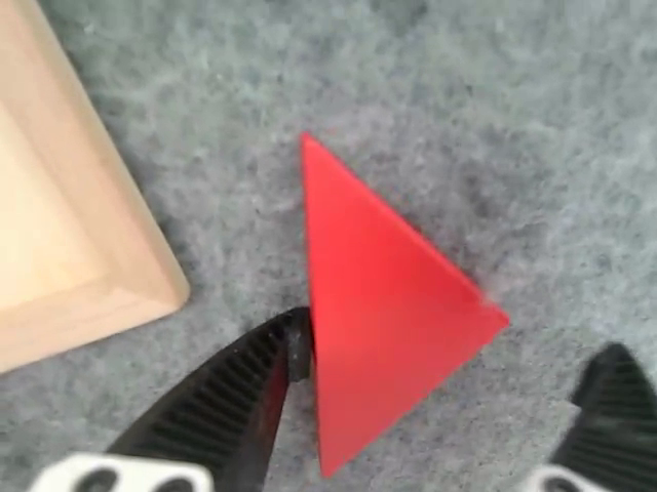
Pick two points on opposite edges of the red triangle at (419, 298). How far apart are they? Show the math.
True size ≈ 4.1 cm
Opposite edges: (311, 305), (482, 295)
Apparent size = √((482 − 311)² + (305 − 295)²) = 171 px
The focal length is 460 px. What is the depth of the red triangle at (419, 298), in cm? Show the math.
Depth = focal length × true size ÷ apparent size = 460 × 4.1 ÷ 171 = 11.0 cm
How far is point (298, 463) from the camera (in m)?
0.139
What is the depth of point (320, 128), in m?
0.095
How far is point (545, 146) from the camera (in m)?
0.103
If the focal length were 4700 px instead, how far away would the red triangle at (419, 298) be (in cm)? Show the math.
Depth = focal length × true size ÷ apparent size = 4700 × 4.1 ÷ 171 = 112.7 cm
